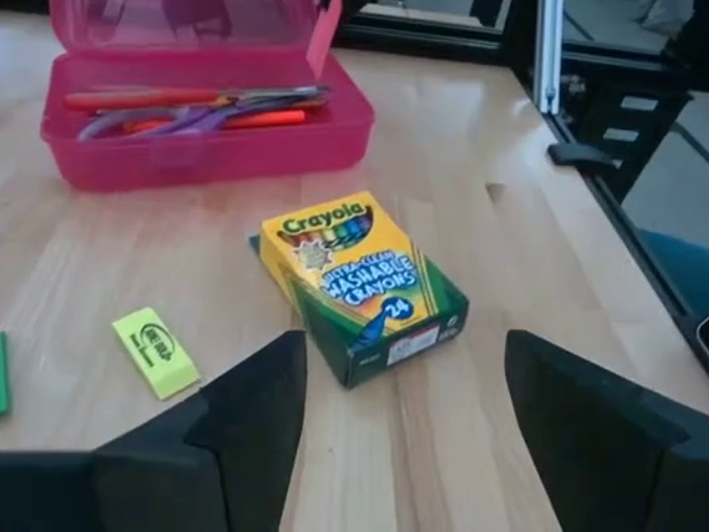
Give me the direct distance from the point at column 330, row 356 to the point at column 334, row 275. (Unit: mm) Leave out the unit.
42
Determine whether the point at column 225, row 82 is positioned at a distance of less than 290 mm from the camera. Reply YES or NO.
NO
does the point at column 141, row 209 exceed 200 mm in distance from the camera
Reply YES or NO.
YES
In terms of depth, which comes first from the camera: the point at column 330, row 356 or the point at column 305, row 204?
point at column 330, row 356
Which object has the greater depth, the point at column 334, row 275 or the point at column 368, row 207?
point at column 368, row 207
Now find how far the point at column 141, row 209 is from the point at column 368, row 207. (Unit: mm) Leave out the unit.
144
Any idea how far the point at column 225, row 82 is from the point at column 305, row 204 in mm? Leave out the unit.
164
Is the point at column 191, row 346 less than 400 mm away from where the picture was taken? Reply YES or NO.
YES
